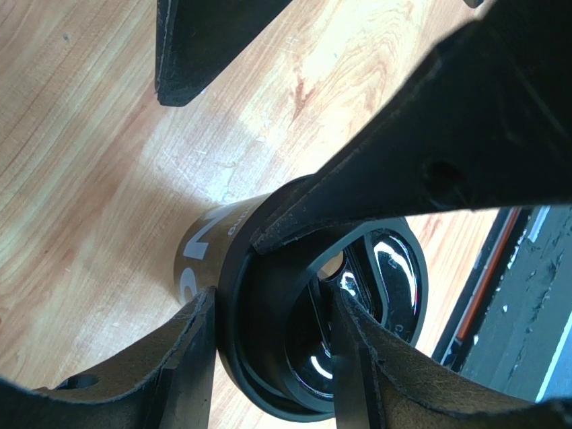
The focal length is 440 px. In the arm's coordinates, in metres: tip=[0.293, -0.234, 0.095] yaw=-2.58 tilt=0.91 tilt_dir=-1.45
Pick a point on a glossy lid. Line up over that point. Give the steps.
Glossy lid: at (385, 278)
Going straight down, the gripper lands at: (273, 302)
Gap right in the image ≈ 0.037 m
Gap up in the image ≈ 0.008 m
Image right, in the arm's axes = (cos(yaw), sin(yaw)) = (cos(-2.58), sin(-2.58)) = (-0.846, -0.533)
Image up, in the arm's axes = (-sin(yaw), cos(yaw)) = (0.533, -0.846)
Move = gap right * image right + gap up * image up = 0.037 * (-0.846, -0.533) + 0.008 * (0.533, -0.846) = (-0.027, -0.026) m
New position = tip + move = (0.293, -0.234) + (-0.027, -0.026) = (0.266, -0.260) m
Distance to move = sqrt((-0.027)^2 + (-0.026)^2) = 0.037 m
Lined up already (within 0.02 m)? 0.037 >= 0.02, so no
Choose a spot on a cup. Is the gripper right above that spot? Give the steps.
Cup: at (199, 248)
Going straight down, the gripper lands at: (273, 302)
Gap right in the image ≈ -0.008 m
Gap up in the image ≈ 0.015 m
Image right, in the arm's axes = (cos(yaw), sin(yaw)) = (cos(-2.58), sin(-2.58)) = (-0.846, -0.533)
Image up, in the arm's axes = (-sin(yaw), cos(yaw)) = (0.533, -0.846)
Move = gap right * image right + gap up * image up = -0.008 * (-0.846, -0.533) + 0.015 * (0.533, -0.846) = (0.015, -0.008) m
New position = tip + move = (0.293, -0.234) + (0.015, -0.008) = (0.308, -0.242) m
Distance to move = sqrt(0.015^2 + (-0.008)^2) = 0.017 m
Lined up (within 0.02 m)? 0.017 < 0.02, so yes
